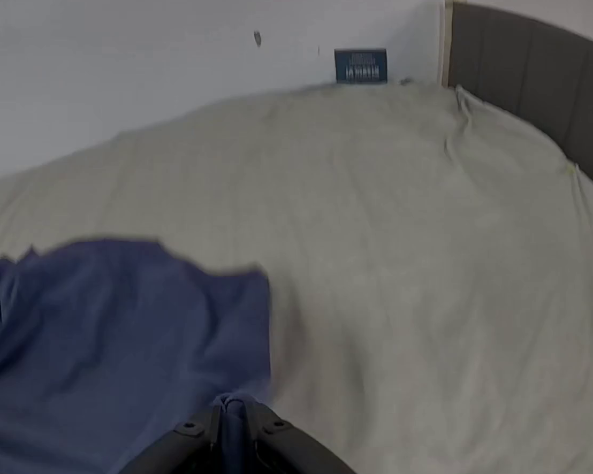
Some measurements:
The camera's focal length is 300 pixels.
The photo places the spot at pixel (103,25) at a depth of 59.5 cm.
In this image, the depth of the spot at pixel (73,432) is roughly 17.5 cm.
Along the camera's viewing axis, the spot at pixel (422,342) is 25.4 cm out.
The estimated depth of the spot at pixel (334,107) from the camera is 67.7 cm.
